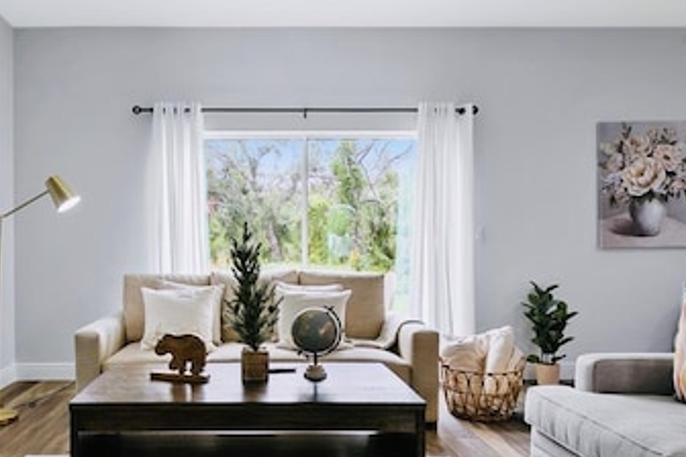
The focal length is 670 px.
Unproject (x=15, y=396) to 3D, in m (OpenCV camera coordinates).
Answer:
(-2.25, 1.16, 4.25)

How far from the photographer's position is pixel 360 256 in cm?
527

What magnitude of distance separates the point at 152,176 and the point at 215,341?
1.54m

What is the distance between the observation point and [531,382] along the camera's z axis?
5.19m

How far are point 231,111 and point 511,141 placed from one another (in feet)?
7.06

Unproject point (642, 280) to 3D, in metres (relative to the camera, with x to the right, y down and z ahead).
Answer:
(2.24, 0.41, 5.48)

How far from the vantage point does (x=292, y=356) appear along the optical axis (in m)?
3.83

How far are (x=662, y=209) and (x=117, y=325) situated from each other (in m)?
4.14

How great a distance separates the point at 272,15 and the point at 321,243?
1732 millimetres

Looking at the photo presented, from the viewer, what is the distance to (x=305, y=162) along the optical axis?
17.2 ft

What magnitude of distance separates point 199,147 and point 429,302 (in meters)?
2.08

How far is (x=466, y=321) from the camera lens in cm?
511

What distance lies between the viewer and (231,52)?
5088 mm

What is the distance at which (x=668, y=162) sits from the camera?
217 inches

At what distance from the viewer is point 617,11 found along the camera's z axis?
5.13 metres

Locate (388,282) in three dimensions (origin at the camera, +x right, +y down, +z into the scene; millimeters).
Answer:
(293, 374, 4615)

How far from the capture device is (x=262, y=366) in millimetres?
2528

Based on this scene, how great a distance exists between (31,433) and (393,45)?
12.3ft
